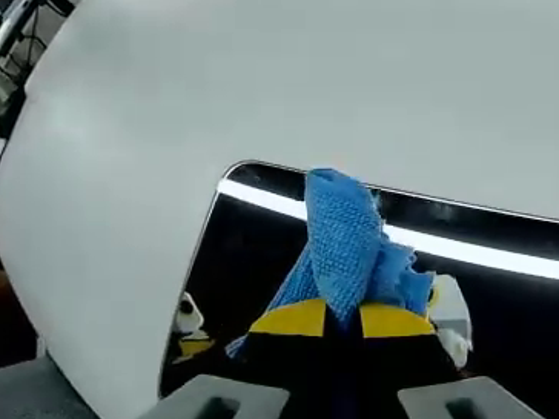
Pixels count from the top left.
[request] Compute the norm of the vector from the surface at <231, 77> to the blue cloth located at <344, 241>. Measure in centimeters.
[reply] About 15.4 centimeters
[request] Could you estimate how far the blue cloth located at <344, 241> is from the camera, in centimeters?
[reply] About 10.8 centimeters
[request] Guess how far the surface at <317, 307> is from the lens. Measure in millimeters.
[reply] About 100 millimeters
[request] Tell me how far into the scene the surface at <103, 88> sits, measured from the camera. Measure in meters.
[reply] About 0.286 meters
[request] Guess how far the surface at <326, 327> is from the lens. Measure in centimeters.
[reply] About 9.1 centimeters
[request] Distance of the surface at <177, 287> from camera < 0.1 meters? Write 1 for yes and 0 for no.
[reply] 0
